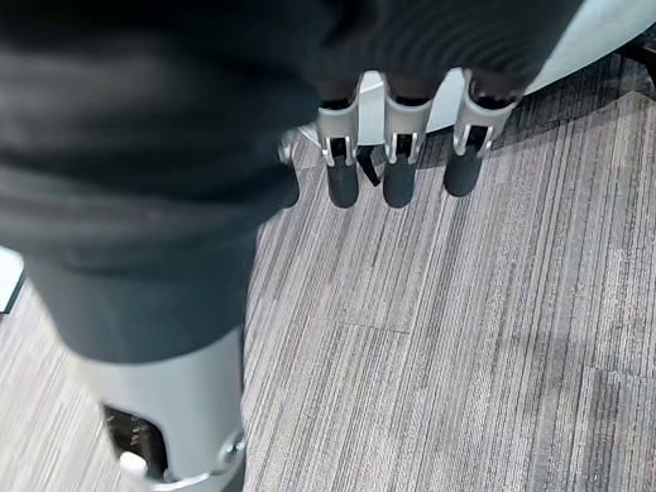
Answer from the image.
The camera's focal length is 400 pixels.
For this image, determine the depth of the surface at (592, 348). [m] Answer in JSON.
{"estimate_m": 0.570}

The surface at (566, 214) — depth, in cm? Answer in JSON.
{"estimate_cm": 67.3}

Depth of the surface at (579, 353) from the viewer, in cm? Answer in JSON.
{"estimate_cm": 57.6}

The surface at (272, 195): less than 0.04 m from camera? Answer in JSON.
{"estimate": false}

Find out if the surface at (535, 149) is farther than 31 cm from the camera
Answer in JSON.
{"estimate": true}

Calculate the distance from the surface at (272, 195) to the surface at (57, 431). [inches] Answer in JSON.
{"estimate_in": 71.0}

